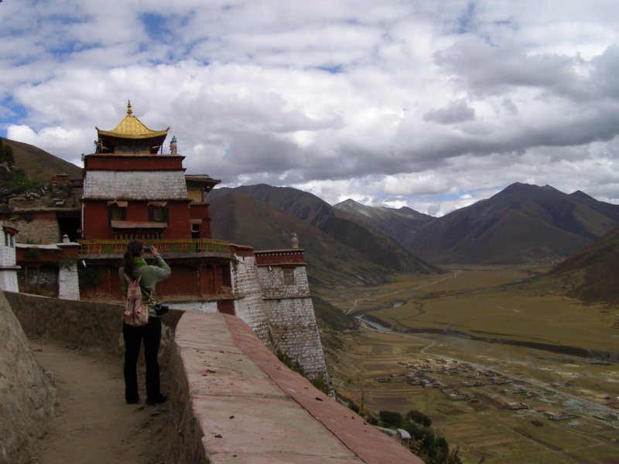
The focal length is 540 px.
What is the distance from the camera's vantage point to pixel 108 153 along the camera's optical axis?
78.9 ft

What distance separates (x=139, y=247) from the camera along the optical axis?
6.02 meters

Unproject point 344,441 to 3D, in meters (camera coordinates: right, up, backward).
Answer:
(0.19, -1.11, -2.86)

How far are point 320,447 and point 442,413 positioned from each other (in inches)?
1326

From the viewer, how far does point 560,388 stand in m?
39.6

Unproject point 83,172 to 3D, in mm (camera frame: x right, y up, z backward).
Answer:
(-9732, 2587, -23422)

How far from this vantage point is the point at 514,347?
5569 cm

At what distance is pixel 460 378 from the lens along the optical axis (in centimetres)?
4272

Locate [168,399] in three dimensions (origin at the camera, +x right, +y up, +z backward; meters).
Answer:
(-1.59, -1.88, -6.11)

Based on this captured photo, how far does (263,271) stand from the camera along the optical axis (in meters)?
23.0

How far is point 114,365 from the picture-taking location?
8.26 m

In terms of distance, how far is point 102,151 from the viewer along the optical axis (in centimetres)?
2602

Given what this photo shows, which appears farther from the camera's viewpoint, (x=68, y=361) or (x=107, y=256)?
(x=107, y=256)

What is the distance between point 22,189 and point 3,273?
13.1 metres

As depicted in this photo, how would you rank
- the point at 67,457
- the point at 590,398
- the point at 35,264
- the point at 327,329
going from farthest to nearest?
1. the point at 327,329
2. the point at 590,398
3. the point at 35,264
4. the point at 67,457

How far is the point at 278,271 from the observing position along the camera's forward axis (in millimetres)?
23109

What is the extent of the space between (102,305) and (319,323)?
5500cm

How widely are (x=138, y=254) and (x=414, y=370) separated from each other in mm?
42027

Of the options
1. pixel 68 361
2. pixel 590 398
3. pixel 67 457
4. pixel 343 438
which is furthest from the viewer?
pixel 590 398

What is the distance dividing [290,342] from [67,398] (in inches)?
658

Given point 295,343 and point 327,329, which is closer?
point 295,343

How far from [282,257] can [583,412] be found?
2308 centimetres

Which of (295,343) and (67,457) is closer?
(67,457)
